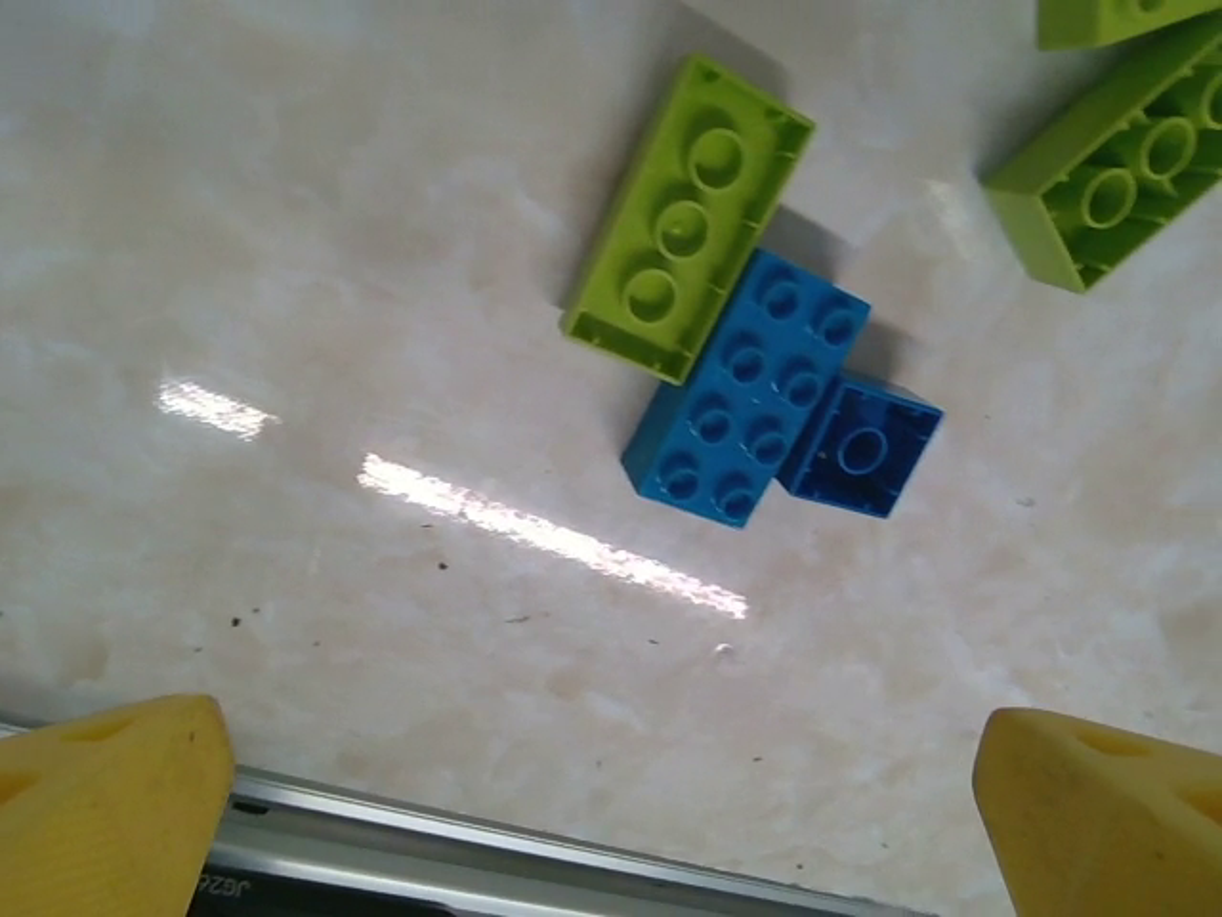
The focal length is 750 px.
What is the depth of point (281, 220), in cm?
15.9
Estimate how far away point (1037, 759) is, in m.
0.08
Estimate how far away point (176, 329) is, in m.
0.17
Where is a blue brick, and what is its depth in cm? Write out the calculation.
Position in the image: (715, 438)
Opposite edges: (671, 505), (813, 276)
Size in the image = sqrt((813 - 671)^2 + (505 - 276)^2) = 269 px
Actual size: about 6.2 cm
Depth = focal length * actual size / size in the image = 750 * 6.2 / 269 = 17.3 cm
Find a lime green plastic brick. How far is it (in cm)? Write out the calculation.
Position in the image: (715, 161)
Opposite edges: (615, 354), (753, 88)
Size in the image = sqrt((753 - 615)^2 + (354 - 88)^2) = 300 px
Actual size: about 6.3 cm
Depth = focal length * actual size / size in the image = 750 * 6.3 / 300 = 15.8 cm
